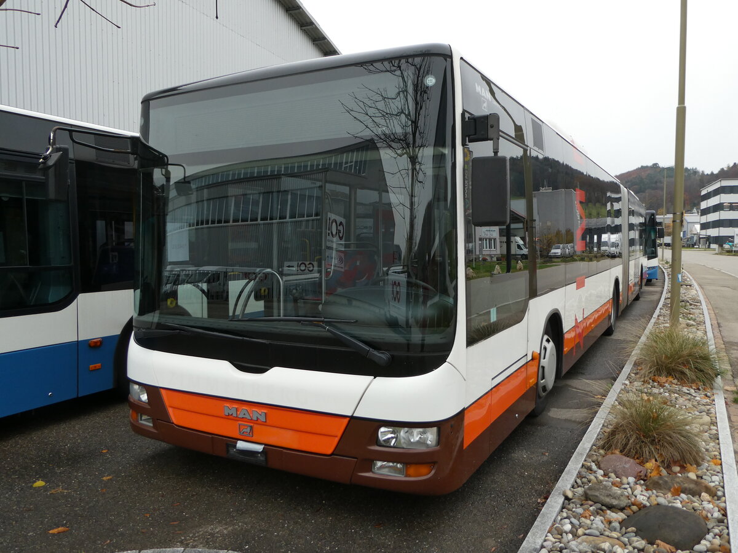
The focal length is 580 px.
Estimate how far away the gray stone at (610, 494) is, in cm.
387.7
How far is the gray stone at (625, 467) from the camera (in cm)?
437.5
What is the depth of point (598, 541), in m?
3.371
